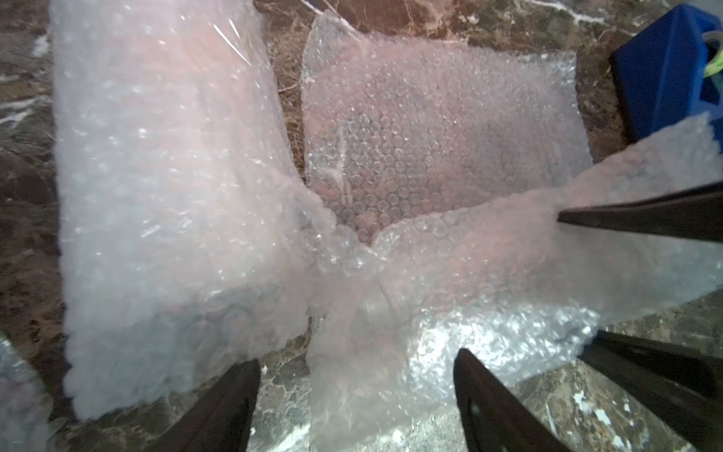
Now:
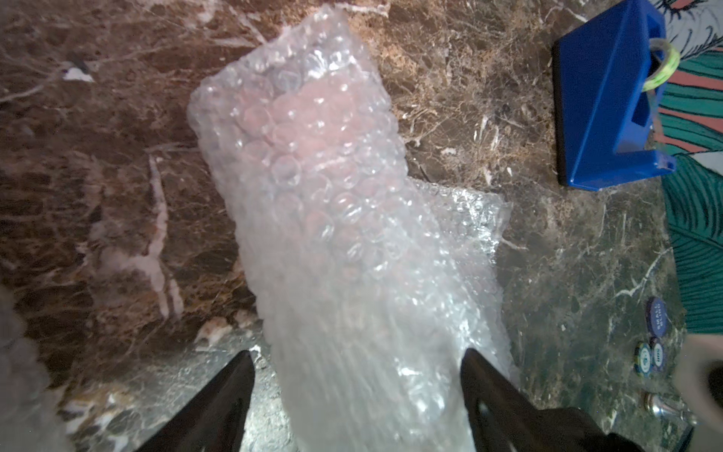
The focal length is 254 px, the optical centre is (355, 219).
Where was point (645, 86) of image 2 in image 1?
[707, 69]
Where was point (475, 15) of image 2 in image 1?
[534, 40]
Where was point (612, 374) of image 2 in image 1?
out of view
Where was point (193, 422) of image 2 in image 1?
on the gripper
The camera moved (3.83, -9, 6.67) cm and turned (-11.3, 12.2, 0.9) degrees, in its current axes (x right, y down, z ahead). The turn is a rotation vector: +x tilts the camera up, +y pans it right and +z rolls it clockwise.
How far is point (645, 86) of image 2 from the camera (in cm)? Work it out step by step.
In image 1: (707, 69)
Lens distortion: small, but non-square pixels can throw off triangulation
Estimated depth ≈ 22.0 cm
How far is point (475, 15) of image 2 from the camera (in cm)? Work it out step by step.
In image 1: (534, 40)
Lens distortion: small, but non-square pixels can throw off triangulation
Estimated depth ≈ 22.5 cm
